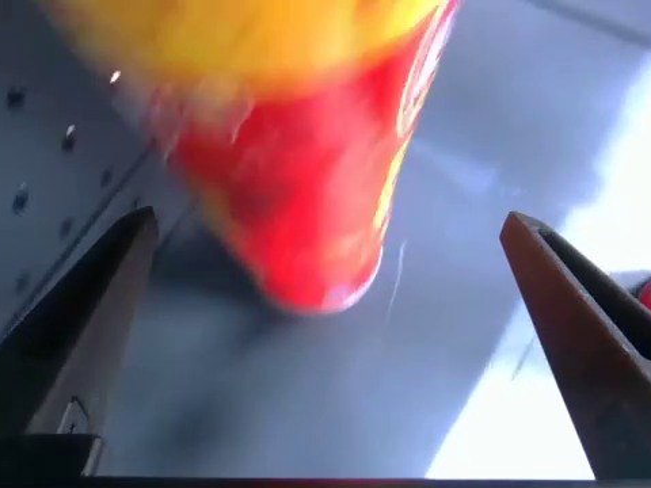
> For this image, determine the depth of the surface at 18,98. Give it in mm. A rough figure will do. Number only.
116
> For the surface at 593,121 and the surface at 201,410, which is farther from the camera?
surface at 593,121
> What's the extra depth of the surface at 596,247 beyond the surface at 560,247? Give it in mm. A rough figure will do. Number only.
116
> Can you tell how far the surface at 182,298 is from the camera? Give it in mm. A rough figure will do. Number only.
208
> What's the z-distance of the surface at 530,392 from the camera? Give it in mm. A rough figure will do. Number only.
199
